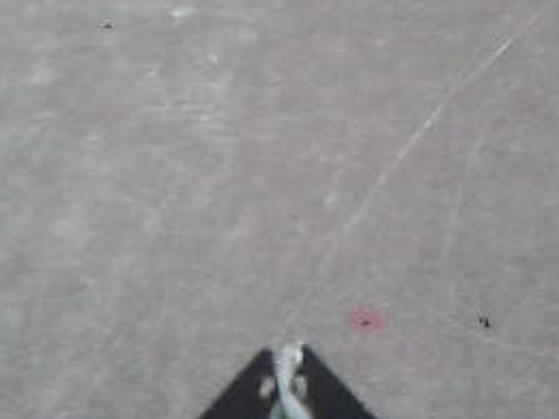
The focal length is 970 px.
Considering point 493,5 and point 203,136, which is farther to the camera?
point 493,5

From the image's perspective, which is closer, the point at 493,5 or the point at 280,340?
the point at 280,340

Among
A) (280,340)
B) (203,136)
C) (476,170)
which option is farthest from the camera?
(203,136)

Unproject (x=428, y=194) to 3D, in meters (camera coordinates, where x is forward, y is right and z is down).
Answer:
(0.356, 0.055, -0.006)

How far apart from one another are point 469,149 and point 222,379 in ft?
0.473

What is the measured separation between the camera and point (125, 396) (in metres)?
0.293

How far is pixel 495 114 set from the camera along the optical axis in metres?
0.395

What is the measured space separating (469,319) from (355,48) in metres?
0.193

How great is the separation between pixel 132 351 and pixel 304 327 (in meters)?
0.055

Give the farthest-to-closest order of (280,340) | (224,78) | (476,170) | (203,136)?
(224,78)
(203,136)
(476,170)
(280,340)

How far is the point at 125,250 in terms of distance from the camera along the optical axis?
0.352 m

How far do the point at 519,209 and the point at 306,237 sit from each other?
76 mm

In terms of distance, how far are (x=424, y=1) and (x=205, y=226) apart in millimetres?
200

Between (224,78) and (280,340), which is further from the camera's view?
(224,78)

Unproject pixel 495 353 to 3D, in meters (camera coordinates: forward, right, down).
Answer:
(0.290, 0.064, 0.043)

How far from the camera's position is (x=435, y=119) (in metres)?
0.397

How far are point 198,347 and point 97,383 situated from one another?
3.3 cm

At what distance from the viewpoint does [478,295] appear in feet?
1.018

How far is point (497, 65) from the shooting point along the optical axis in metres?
0.428

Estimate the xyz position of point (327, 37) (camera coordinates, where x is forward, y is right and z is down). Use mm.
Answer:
(470, 24, -84)

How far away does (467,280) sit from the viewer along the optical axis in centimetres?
31.7

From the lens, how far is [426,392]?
0.280m

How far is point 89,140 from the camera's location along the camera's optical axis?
41.8cm
